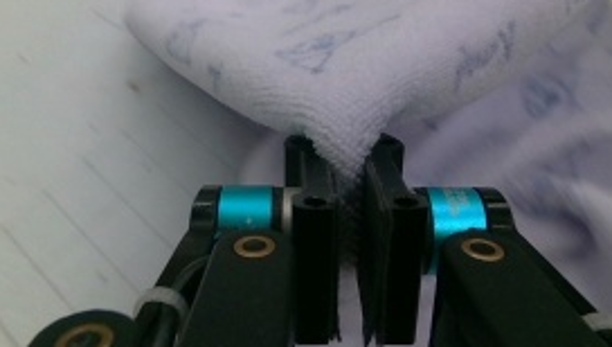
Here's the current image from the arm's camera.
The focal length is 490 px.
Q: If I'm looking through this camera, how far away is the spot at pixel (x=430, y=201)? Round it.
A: 9 centimetres from the camera.
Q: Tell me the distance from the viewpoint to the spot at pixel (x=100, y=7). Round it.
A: The spot at pixel (x=100, y=7) sits about 25 centimetres away.
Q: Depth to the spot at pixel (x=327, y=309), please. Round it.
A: 8 centimetres.
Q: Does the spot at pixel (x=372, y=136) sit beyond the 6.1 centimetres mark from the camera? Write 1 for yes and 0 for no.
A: 1
